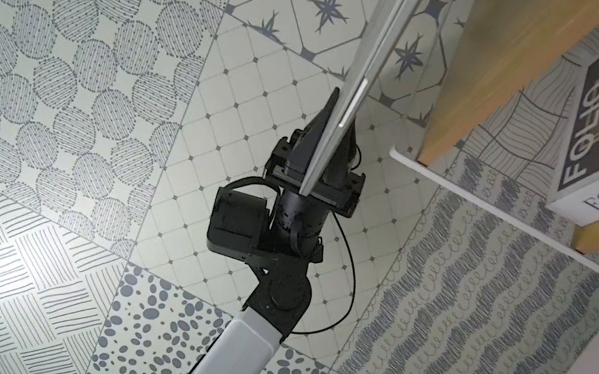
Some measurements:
The point at (x=320, y=125) sits 0.438 m from the camera.
Going straight from the point at (x=343, y=17) to the point at (x=583, y=206) covers 0.333 m.
Measured from the camera, the point at (x=350, y=279) is 0.640 m away.
